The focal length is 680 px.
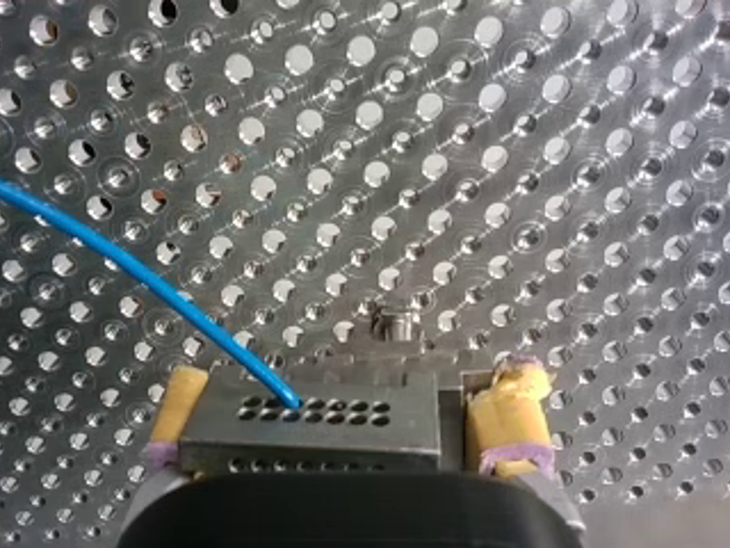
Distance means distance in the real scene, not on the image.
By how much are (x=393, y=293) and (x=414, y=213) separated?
3.2cm

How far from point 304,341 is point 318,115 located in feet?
0.29

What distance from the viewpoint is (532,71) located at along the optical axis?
227 mm

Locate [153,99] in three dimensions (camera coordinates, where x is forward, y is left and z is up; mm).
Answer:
(231, 71, 59)

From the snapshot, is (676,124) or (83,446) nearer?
(676,124)

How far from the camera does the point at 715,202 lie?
0.24m

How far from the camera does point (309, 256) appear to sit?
25.3 centimetres

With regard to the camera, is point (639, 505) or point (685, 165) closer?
point (685, 165)

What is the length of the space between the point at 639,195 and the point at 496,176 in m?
0.05

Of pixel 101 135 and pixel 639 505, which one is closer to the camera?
pixel 101 135

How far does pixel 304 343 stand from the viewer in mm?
268

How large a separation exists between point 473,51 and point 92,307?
168 mm

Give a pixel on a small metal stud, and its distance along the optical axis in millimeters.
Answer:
(398,327), 260 millimeters

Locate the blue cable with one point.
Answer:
[85,234]

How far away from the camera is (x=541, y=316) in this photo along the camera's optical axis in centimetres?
26.3

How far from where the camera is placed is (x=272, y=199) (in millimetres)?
244

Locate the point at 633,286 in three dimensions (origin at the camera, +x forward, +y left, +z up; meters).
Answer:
(0.259, -0.099, -0.005)

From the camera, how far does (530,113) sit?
0.762ft

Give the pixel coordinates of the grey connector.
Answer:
(313, 432)

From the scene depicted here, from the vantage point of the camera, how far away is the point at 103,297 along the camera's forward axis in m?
0.26
